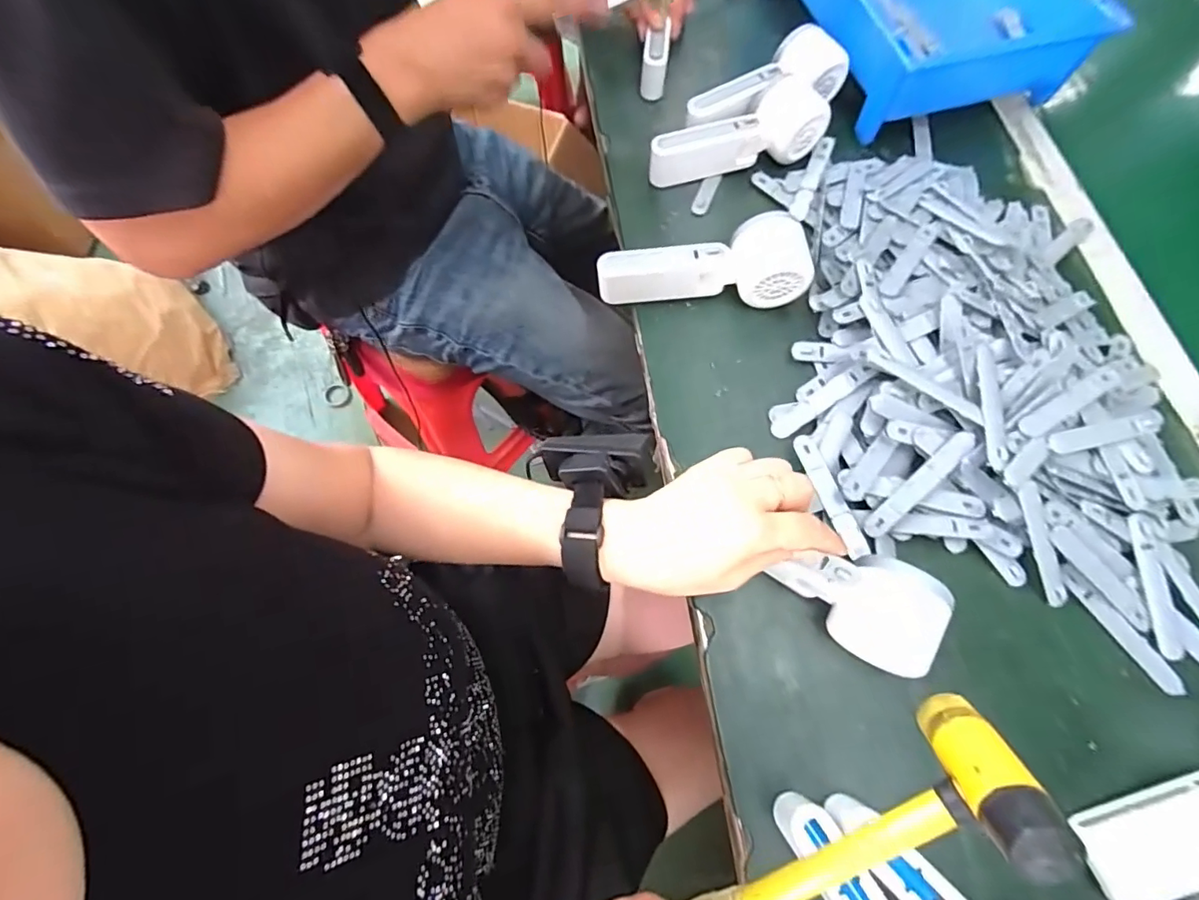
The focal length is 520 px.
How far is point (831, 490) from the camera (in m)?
0.371
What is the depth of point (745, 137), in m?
0.456
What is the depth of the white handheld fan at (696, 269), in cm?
42.3
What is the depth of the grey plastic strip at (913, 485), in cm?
35.6
